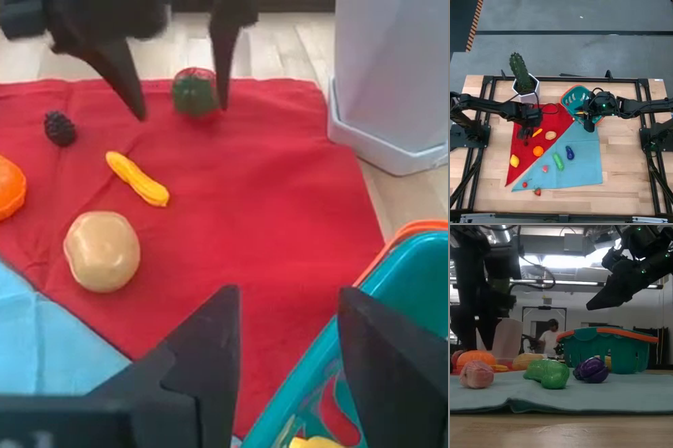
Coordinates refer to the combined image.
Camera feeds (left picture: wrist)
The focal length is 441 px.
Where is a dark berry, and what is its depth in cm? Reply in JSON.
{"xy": [59, 128], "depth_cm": 34.0}
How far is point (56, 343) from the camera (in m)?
0.249
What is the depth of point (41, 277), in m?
0.273
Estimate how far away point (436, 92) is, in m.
0.297
